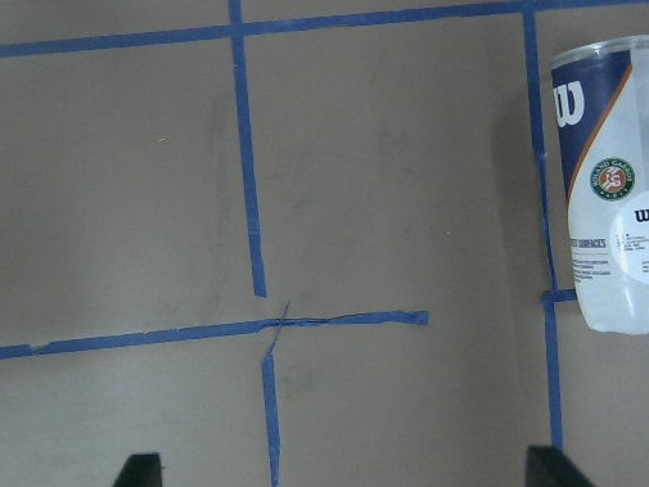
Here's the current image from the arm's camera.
**How far does point (x=25, y=111) lie from the point of view of this shot?**
18.0 in.

**Tell me the distance from the viewpoint to point (x=478, y=333).**
19.8 in.

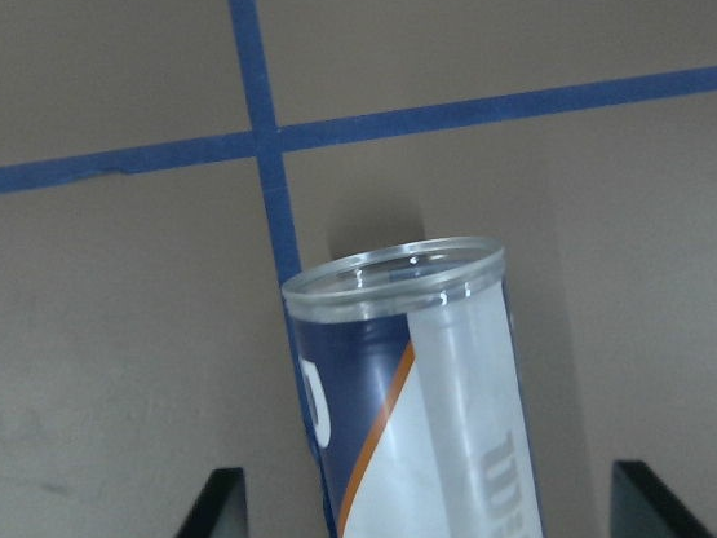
**How far does point (x=658, y=5) lie from the point of view of this shot?**
9.0 in.

**Tell me the distance from the viewpoint to point (x=22, y=321).**
9.1 in.

